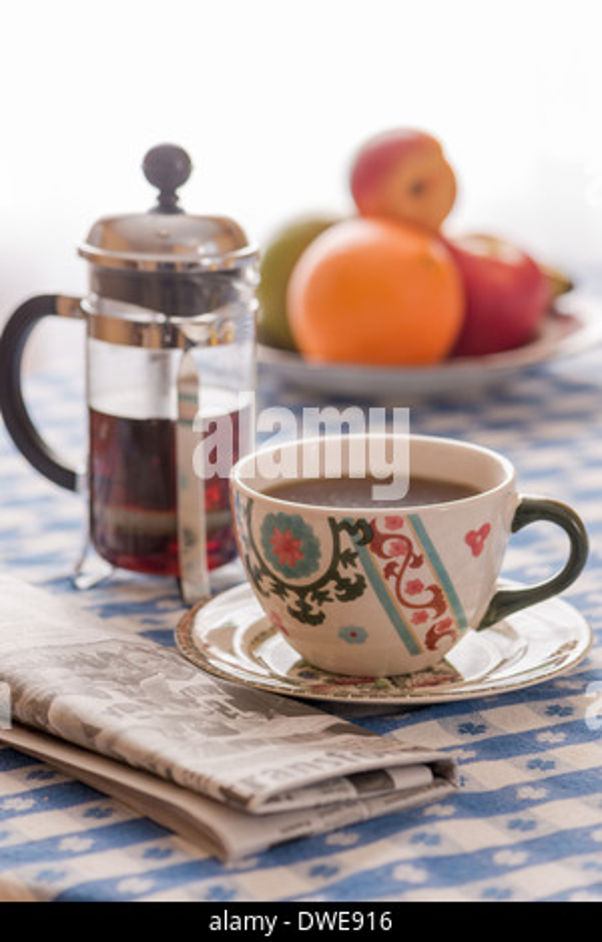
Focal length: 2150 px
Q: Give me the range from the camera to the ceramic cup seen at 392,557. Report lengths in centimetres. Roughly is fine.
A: 76
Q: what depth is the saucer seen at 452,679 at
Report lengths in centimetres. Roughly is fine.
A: 78
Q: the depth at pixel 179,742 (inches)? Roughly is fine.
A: 28
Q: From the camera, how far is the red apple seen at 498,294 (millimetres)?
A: 1141
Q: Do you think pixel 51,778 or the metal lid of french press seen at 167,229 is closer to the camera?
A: pixel 51,778
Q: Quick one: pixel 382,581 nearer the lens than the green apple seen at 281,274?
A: yes
